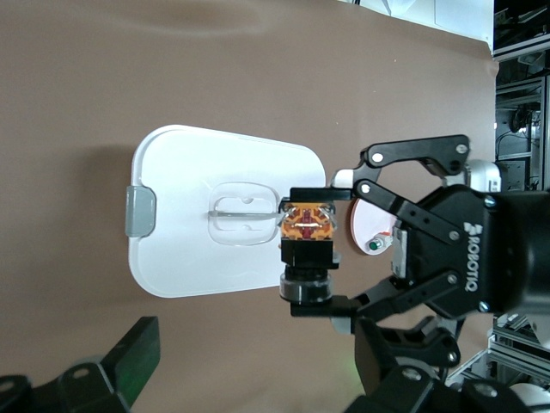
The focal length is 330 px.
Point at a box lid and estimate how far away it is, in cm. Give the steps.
Location: (190, 215)
Endpoints: (208, 294), (235, 133)
Apparent size = sqrt((235 - 208)^2 + (294 - 133)^2) = 163 px
Actual size: about 24.2 cm
Distance from the camera = focal length * actual size / apparent size = 330 * 24.2 / 163 = 49.0 cm
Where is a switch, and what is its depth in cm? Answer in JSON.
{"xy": [309, 229], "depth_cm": 20.9}
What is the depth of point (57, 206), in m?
0.503
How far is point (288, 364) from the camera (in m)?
0.779
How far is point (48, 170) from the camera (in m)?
0.494
